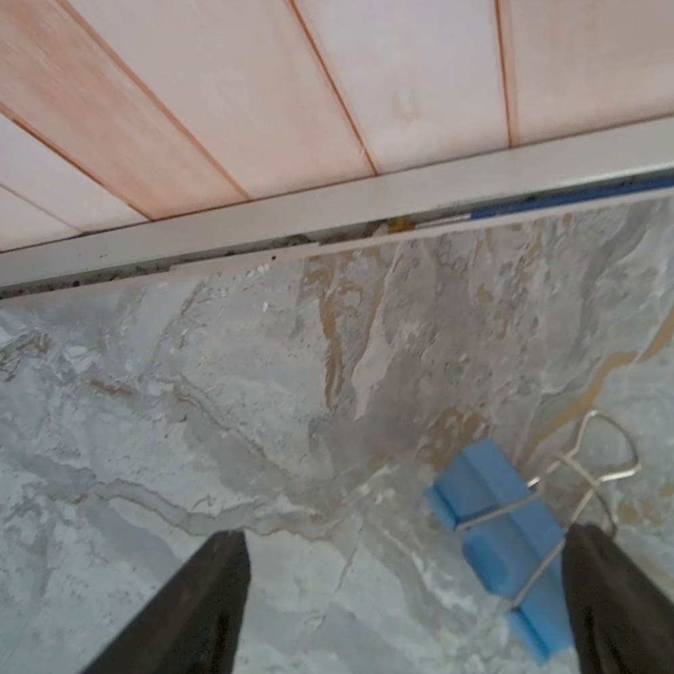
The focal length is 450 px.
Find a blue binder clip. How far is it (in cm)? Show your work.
Location: (486, 502)
Edge pixels: (476, 574), (640, 464)
Size in pixels = √((640 − 476)² + (574 − 464)²) = 197 px
True size ≈ 5.5 cm
Depth = focal length × true size ÷ size in pixels = 450 × 5.5 ÷ 197 = 12.6 cm
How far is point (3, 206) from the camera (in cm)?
21.9
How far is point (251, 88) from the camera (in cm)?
16.6
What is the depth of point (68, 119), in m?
0.177
